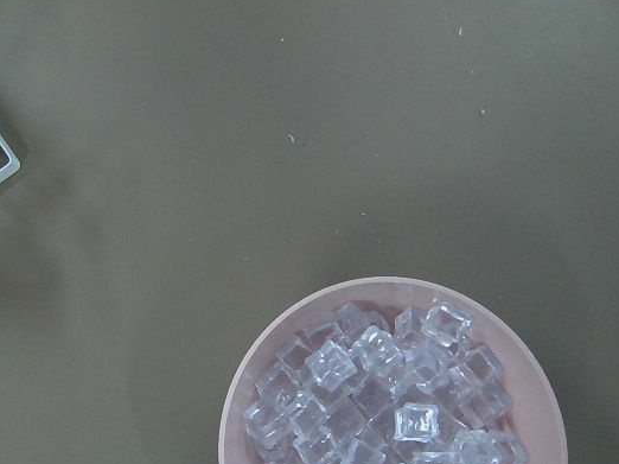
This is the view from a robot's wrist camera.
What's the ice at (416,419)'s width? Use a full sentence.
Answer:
In reality, the ice at (416,419) is 0.026 metres wide.
